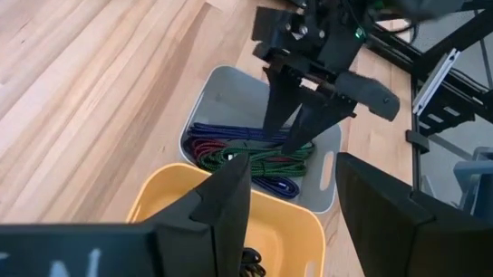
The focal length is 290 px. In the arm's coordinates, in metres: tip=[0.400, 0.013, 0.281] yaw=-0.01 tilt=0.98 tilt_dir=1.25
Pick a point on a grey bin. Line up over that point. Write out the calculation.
Grey bin: pixel (231, 103)
Spot straight below the gripper: (175, 255)
Error right in the picture ≈ 0.042 m
Error up in the picture ≈ 0.202 m
Picture right, in the arm's axes = (cos(yaw), sin(yaw)) = (cos(-0.01), sin(-0.01)) = (1.000, -0.010)
Picture up, in the arm's axes = (-sin(yaw), cos(yaw)) = (0.010, 1.000)
Move = error right × picture right + error up × picture up = 0.042 × (1.000, -0.010) + 0.202 × (0.010, 1.000) = (0.044, 0.202) m
Goal = tip + move = (0.400, 0.013) + (0.044, 0.202) = (0.444, 0.215) m
Distance to move = √(0.044² + 0.202²) = 0.207 m
Already lined up (within 0.02 m)? 0.207 ≥ 0.02, so no
